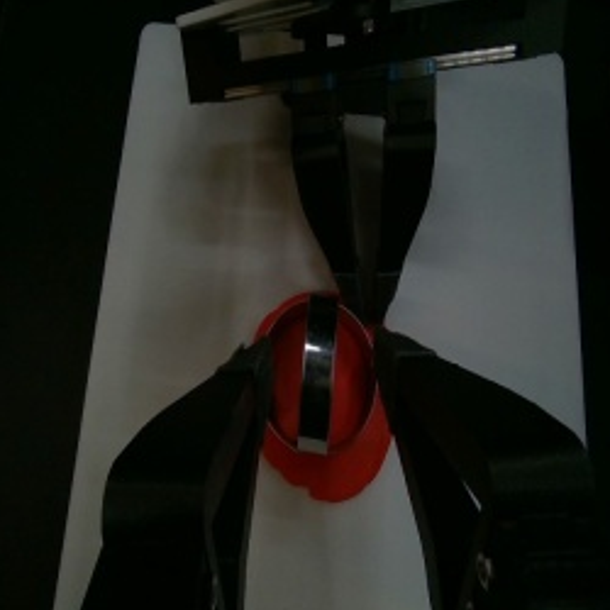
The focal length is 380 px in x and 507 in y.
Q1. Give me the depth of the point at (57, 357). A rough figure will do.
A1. Roughly 9 in.

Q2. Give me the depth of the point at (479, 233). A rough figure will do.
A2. Roughly 9 in.

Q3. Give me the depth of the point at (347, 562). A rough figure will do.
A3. Roughly 8 in.

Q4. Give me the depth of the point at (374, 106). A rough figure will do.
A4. Roughly 10 in.

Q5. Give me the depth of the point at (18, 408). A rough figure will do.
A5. Roughly 9 in.

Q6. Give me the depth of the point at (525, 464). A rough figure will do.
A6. Roughly 3 in.

